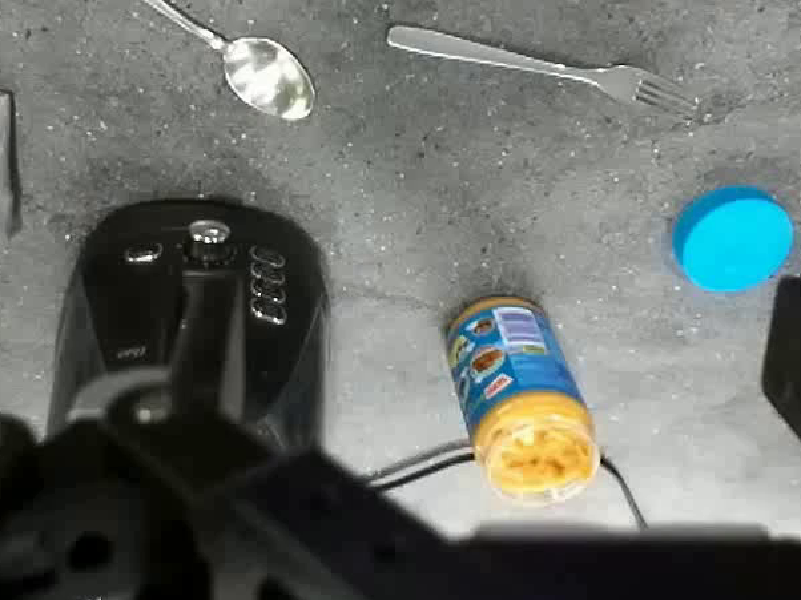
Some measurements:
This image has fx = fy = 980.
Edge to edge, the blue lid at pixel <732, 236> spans 7.1 centimeters.
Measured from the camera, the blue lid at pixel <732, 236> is 61.7 centimeters away.
